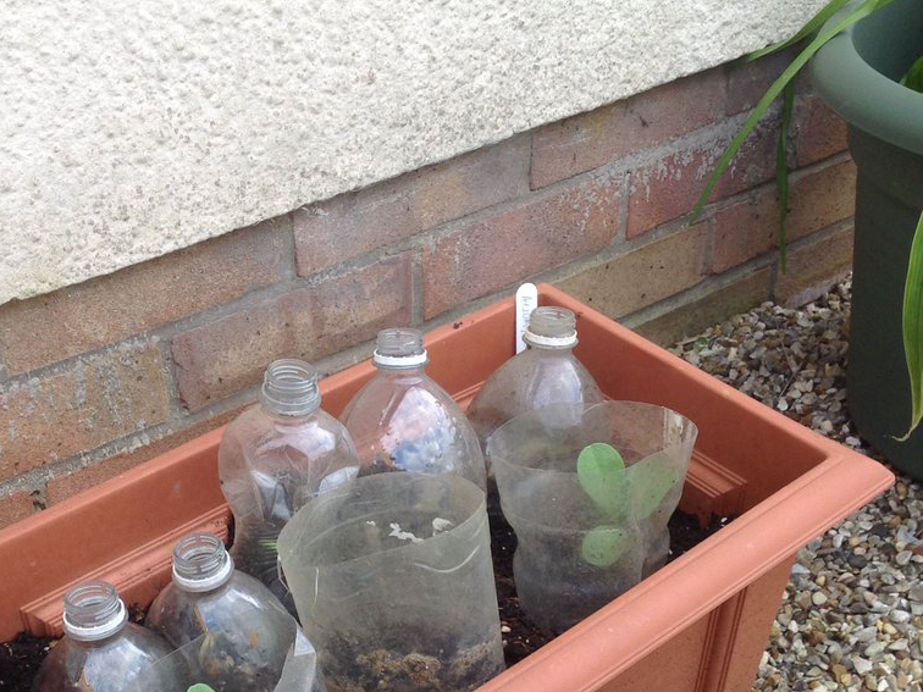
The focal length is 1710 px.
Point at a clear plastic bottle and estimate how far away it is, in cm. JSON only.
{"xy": [278, 465], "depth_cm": 109.1}
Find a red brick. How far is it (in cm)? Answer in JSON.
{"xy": [18, 432], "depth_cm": 122.1}
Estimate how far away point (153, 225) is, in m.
1.18
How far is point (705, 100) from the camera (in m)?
1.48
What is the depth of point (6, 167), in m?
1.09
